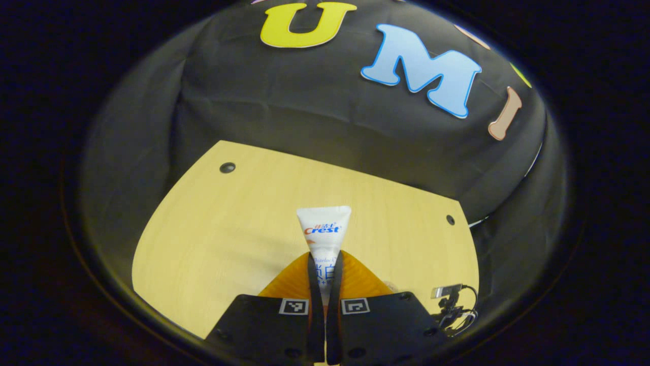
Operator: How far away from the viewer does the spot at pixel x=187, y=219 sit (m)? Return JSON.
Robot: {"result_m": 0.312}
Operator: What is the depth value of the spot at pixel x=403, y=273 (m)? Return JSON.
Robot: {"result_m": 0.335}
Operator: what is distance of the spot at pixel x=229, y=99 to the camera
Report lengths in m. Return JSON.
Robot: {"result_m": 0.474}
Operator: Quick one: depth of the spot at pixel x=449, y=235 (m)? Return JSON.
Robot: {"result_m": 0.466}
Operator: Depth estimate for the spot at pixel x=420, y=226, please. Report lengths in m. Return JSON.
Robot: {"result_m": 0.478}
